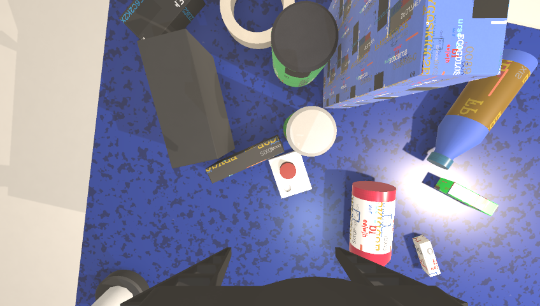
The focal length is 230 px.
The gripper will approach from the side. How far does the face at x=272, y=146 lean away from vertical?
Approximately 90 degrees
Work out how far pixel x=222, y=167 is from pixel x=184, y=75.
Approximately 0.12m
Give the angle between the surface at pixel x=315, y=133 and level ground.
Approximately 0 degrees
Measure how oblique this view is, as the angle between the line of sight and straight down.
Approximately 8 degrees
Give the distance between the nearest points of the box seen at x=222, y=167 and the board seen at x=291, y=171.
Approximately 0.01m
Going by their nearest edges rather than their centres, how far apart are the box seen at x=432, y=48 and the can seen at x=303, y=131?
Approximately 0.02m
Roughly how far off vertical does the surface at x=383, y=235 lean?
Approximately 78 degrees
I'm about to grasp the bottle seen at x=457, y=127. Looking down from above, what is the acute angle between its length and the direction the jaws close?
Approximately 60 degrees
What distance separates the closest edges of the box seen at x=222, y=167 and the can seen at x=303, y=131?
Approximately 0.01m
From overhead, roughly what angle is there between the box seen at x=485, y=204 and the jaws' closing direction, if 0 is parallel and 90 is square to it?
Approximately 27 degrees
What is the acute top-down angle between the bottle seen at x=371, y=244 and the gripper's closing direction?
Approximately 90 degrees
